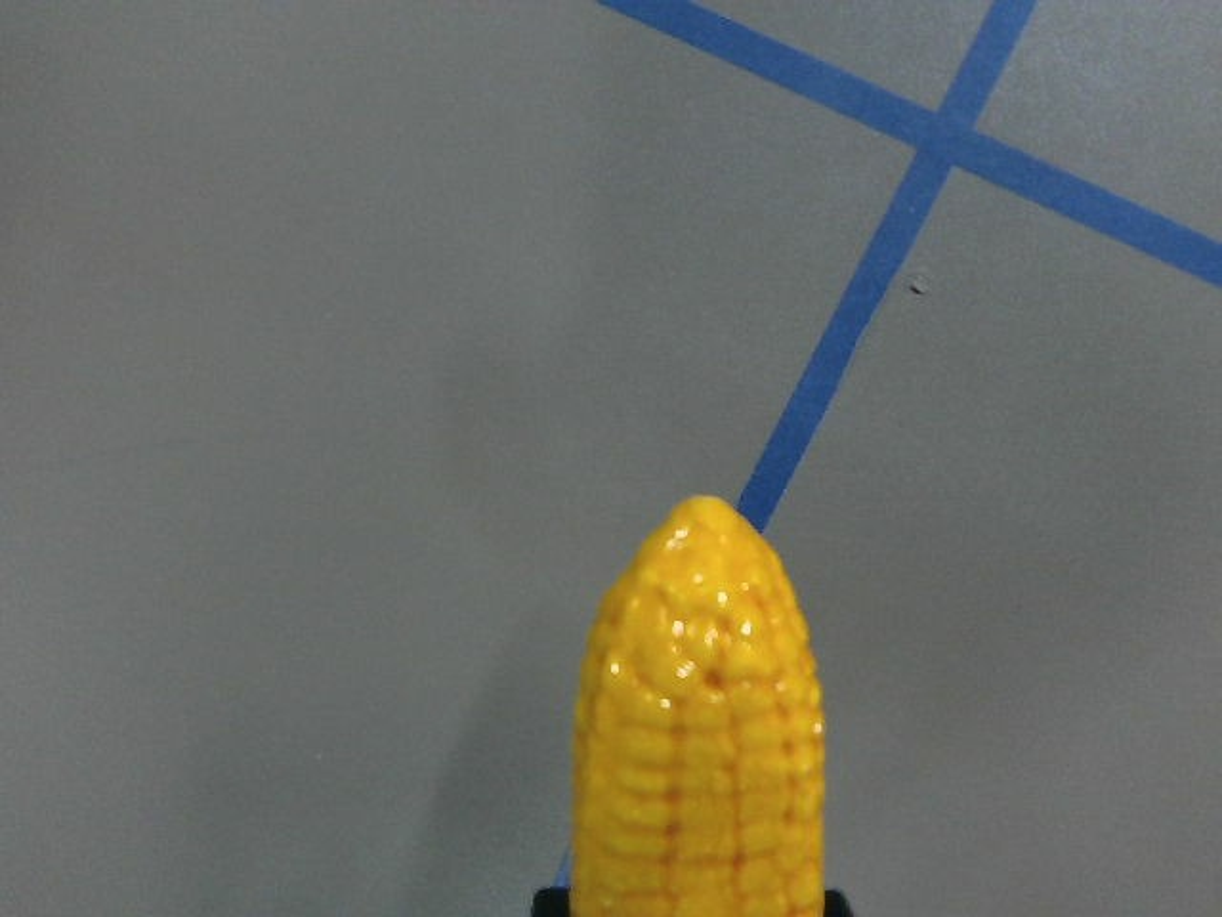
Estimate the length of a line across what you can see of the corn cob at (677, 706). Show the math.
True size ≈ 3.8 cm
Edges: (576, 705), (821, 709)
Size in the image = sqrt((821 - 576)^2 + (709 - 705)^2) = 245 px
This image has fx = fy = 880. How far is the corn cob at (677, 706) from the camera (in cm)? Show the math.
Distance = focal length * true size / size in the image = 880 * 3.8 / 245 = 13.6 cm
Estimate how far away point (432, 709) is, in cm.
25.5
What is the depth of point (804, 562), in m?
0.242
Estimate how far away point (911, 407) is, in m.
0.237
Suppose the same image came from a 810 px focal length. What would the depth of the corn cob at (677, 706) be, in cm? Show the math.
Distance = focal length * true size / size in the image = 810 * 3.8 / 245 = 12.6 cm
